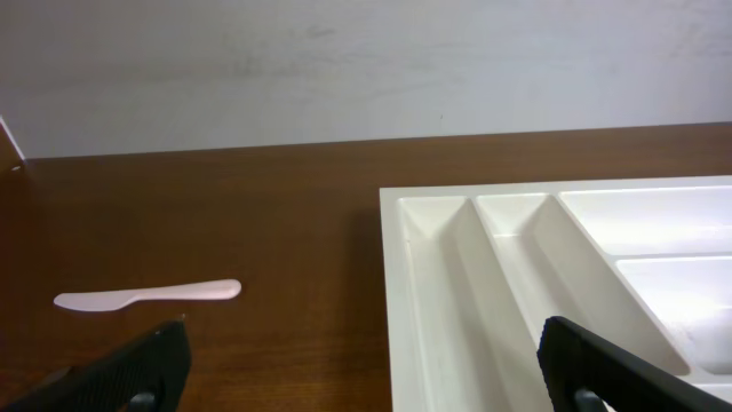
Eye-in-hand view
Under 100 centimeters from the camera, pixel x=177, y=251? yep
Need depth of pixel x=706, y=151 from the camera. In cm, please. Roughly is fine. Approximately 54 centimeters.
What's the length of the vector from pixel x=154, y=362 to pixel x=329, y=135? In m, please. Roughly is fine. That's roughly 0.55 meters.
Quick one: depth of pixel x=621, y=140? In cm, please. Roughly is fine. Maybe 58 centimeters.
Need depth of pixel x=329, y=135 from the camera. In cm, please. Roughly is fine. The depth is 61 centimeters.
